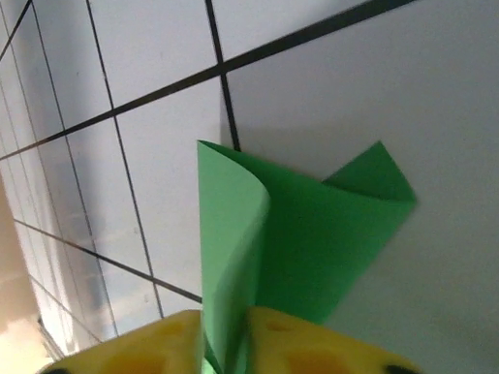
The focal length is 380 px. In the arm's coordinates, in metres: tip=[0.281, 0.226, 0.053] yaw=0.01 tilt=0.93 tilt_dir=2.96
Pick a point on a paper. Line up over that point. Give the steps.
Paper: pixel (289, 238)
Spot straight below the gripper: (321, 277)
Gap right in the image ≈ -0.012 m
Gap up in the image ≈ 0.008 m
Image right, in the arm's axes = (cos(yaw), sin(yaw)) = (cos(0.01), sin(0.01)) = (1.000, 0.010)
Image up, in the arm's axes = (-sin(yaw), cos(yaw)) = (-0.010, 1.000)
Move = gap right * image right + gap up * image up = -0.012 * (1.000, 0.010) + 0.008 * (-0.010, 1.000) = (-0.012, 0.008) m
Goal = tip + move = (0.281, 0.226) + (-0.012, 0.008) = (0.269, 0.234) m
Length of the move = sqrt((-0.012)^2 + 0.008^2) = 0.014 m
Already lined up (within 0.02 m)? 0.014 < 0.02, so yes
